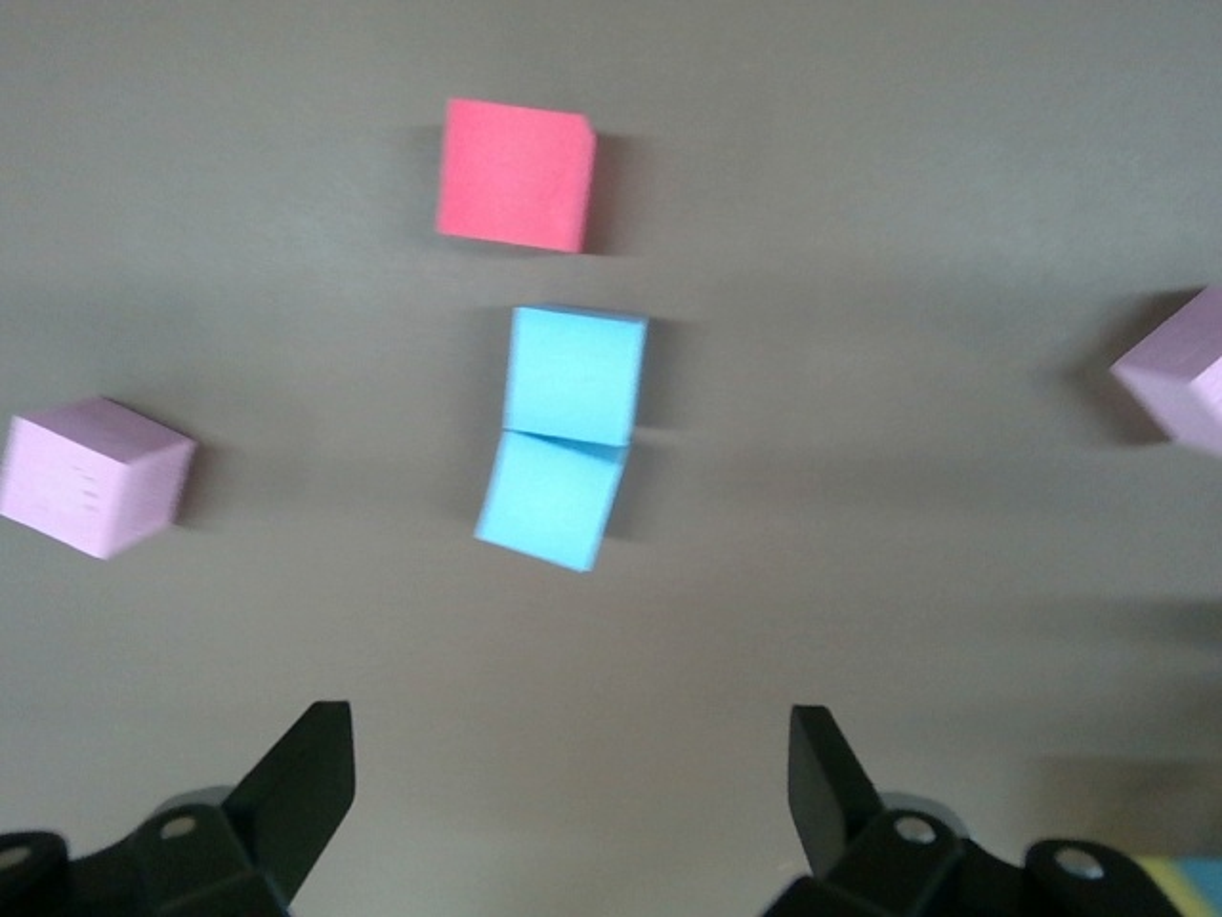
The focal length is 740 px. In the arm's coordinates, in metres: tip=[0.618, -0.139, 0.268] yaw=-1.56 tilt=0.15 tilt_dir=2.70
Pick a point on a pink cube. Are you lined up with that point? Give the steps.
Pink cube: at (1173, 371)
Spot straight below the gripper: (630, 467)
Error right in the image ~ 0.266 m
Error up in the image ~ 0.056 m
Image right, in the arm's axes = (cos(yaw), sin(yaw)) = (cos(-1.56), sin(-1.56)) = (0.011, -1.000)
Image up, in the arm's axes = (-sin(yaw), cos(yaw)) = (1.000, 0.011)
Move = error right * image right + error up * image up = 0.266 * (0.011, -1.000) + 0.056 * (1.000, 0.011) = (0.059, -0.265) m
Goal = tip + move = (0.618, -0.139) + (0.059, -0.265) = (0.677, -0.404) m
Distance to move = sqrt(0.059**2 + (-0.265)**2) = 0.271 m
Lined up (within 0.02 m)? 0.271 >= 0.02, so no
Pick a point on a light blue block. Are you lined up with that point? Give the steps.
Light blue block: at (548, 501)
Spot straight below the gripper: (630, 467)
Error right in the image ~ -0.039 m
Error up in the image ~ -0.004 m
Image right, in the arm's axes = (cos(yaw), sin(yaw)) = (cos(-1.56), sin(-1.56)) = (0.011, -1.000)
Image up, in the arm's axes = (-sin(yaw), cos(yaw)) = (1.000, 0.011)
Move = error right * image right + error up * image up = -0.039 * (0.011, -1.000) + (-0.004) * (1.000, 0.011) = (-0.004, 0.039) m
Goal = tip + move = (0.618, -0.139) + (-0.004, 0.039) = (0.614, -0.100) m
Distance to move = sqrt((-0.004)**2 + 0.039**2) = 0.039 m
Lined up (within 0.02 m)? 0.039 >= 0.02, so no
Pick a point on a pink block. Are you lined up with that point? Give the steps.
Pink block: at (96, 472)
Spot straight below the gripper: (630, 467)
Error right in the image ~ -0.283 m
Error up in the image ~ 0.013 m
Image right, in the arm's axes = (cos(yaw), sin(yaw)) = (cos(-1.56), sin(-1.56)) = (0.011, -1.000)
Image up, in the arm's axes = (-sin(yaw), cos(yaw)) = (1.000, 0.011)
Move = error right * image right + error up * image up = -0.283 * (0.011, -1.000) + 0.013 * (1.000, 0.011) = (0.010, 0.283) m
Goal = tip + move = (0.618, -0.139) + (0.010, 0.283) = (0.628, 0.144) m
Distance to move = sqrt(0.010**2 + 0.283**2) = 0.283 m
Lined up (within 0.02 m)? 0.283 >= 0.02, so no
